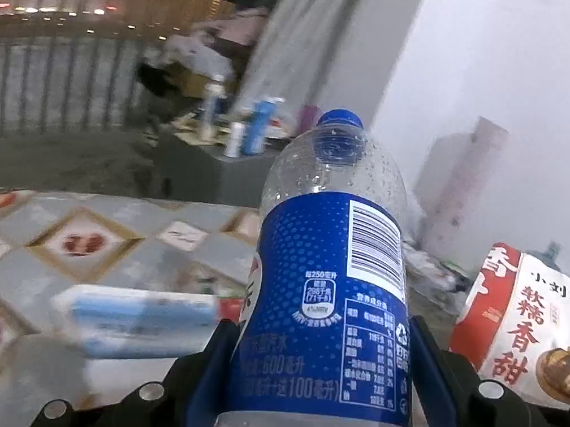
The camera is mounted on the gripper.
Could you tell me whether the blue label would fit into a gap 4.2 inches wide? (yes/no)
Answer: yes
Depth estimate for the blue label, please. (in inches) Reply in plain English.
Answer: 3.9 inches or so.
